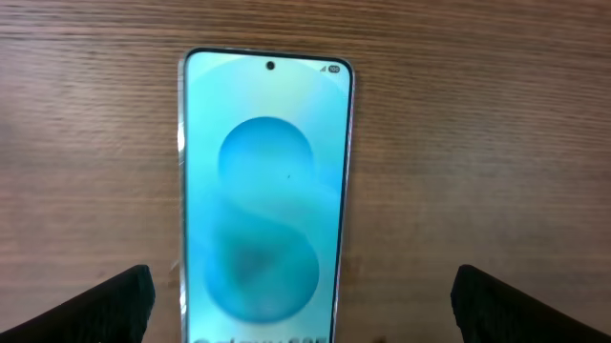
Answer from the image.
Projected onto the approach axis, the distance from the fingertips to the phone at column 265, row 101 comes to 5.5 cm.
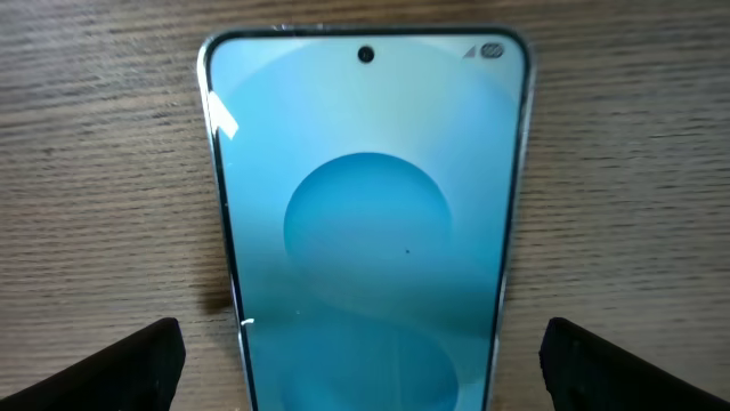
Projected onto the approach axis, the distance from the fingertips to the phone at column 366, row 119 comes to 1.1 cm.
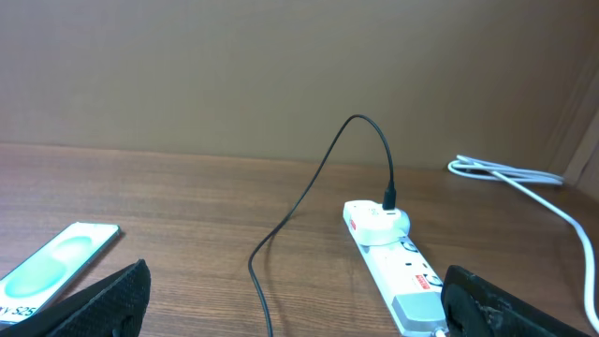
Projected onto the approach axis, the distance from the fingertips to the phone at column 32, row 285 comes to 14.9 cm.
